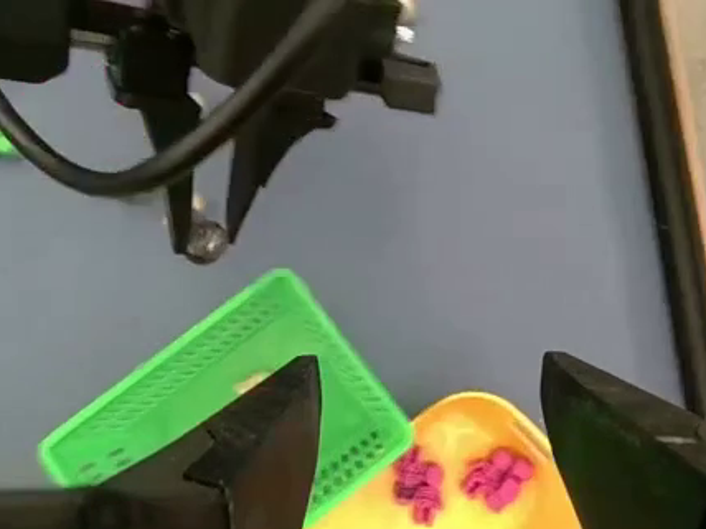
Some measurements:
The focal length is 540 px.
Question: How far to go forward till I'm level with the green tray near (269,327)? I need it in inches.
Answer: 7.8 inches

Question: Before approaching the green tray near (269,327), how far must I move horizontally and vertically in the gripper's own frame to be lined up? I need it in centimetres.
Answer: 7.5 centimetres to the left, 7.6 centimetres down

